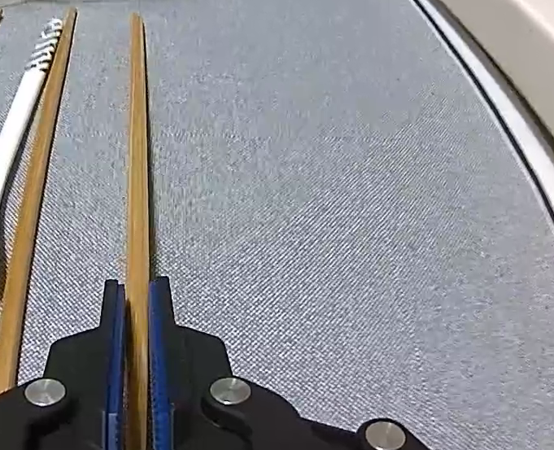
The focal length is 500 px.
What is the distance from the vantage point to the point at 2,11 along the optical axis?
0.823 feet

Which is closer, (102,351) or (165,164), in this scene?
(102,351)

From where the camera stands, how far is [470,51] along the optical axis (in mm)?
268

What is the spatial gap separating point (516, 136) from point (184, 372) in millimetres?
205

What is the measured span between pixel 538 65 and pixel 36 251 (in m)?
0.233

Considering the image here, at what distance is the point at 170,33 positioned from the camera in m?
0.249

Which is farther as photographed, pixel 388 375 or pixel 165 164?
pixel 165 164

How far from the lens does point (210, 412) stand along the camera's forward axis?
0.081 metres

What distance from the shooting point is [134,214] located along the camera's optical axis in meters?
0.164

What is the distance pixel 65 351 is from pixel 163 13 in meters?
0.227

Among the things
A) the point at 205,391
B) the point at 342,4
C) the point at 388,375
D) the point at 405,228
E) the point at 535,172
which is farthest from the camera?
the point at 342,4

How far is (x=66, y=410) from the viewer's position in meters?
0.073

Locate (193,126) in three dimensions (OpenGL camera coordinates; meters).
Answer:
(-0.034, 0.040, -0.201)

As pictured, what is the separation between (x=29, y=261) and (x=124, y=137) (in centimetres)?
6.8

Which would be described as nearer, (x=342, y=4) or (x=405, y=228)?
(x=405, y=228)

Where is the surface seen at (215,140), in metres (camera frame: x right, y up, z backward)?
(-0.024, 0.034, -0.198)

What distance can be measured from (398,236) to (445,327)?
1.51 inches

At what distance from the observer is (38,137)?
18.1 cm

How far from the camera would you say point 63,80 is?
211 mm

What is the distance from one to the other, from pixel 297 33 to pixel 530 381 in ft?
0.677

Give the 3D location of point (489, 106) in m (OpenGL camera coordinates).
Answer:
(0.114, 0.057, -0.240)

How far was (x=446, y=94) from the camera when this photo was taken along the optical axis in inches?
9.54

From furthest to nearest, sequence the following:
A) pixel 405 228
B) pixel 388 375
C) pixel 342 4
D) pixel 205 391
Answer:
pixel 342 4 > pixel 405 228 > pixel 388 375 > pixel 205 391
